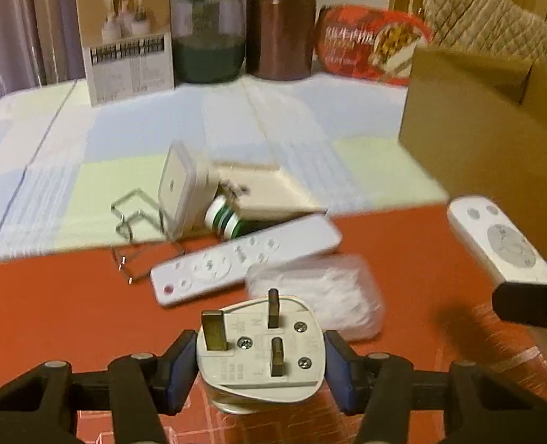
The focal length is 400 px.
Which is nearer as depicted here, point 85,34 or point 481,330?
point 481,330

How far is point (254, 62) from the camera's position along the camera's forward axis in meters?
0.609

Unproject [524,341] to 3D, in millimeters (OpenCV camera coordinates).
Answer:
(195, 89, 254)

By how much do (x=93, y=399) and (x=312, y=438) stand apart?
156mm

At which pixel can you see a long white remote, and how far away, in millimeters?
(242,257), 295 millimeters

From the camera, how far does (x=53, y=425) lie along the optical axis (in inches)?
2.36

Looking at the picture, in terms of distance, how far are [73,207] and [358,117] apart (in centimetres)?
37.5

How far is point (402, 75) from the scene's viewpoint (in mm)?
622

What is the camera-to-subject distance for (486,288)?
0.296m

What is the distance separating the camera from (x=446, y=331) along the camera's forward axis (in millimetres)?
264

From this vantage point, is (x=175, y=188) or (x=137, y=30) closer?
(x=175, y=188)

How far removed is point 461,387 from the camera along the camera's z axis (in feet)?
0.258

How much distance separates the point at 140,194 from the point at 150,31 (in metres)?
0.279

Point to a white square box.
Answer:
(179,193)

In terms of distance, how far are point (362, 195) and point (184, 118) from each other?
25.4cm

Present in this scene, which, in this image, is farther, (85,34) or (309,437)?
(85,34)

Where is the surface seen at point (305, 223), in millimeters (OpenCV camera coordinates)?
(26, 1, 320)

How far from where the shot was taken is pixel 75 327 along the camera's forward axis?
9.94 inches

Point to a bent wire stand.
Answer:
(133, 217)

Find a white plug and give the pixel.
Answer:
(258, 356)

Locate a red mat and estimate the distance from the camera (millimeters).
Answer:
(5, 319), 250 millimeters

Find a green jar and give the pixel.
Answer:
(208, 31)

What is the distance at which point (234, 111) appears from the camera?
1.698ft
